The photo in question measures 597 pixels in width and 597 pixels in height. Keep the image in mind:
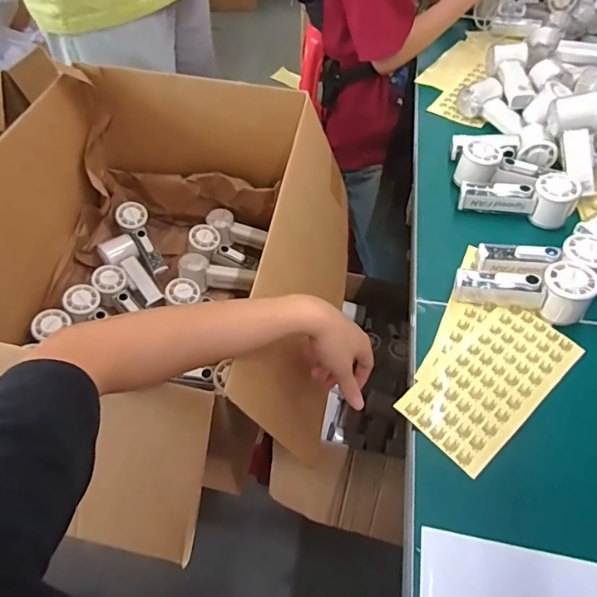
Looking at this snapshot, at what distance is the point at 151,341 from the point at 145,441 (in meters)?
0.13

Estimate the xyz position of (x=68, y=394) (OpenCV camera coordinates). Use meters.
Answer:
(-0.166, 0.069, 0.340)

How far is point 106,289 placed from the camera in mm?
828

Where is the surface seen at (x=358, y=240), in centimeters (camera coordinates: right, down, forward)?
(15.4, -14.8, 121.0)

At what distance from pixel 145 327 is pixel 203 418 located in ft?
0.34

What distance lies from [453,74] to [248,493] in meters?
1.06

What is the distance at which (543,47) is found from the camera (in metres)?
0.86

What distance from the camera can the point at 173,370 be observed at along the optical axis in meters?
0.41

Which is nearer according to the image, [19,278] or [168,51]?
[19,278]

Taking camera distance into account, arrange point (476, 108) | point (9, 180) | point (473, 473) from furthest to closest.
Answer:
point (476, 108) > point (9, 180) > point (473, 473)

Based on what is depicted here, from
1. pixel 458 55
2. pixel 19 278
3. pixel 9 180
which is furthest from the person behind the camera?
pixel 458 55

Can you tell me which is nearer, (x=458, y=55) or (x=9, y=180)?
(x=9, y=180)

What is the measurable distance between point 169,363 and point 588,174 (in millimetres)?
659

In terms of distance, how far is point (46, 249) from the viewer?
774 millimetres

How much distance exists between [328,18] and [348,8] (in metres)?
0.12

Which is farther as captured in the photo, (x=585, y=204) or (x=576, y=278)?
(x=585, y=204)

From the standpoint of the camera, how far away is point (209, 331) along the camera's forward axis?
420 millimetres

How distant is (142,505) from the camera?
480mm

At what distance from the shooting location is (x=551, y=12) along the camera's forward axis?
3.342ft

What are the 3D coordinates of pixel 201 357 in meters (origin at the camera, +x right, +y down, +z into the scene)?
(-0.087, 0.052, 0.423)

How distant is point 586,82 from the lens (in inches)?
30.24

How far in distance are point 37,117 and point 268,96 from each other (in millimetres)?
373

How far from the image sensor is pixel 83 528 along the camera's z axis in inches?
19.20
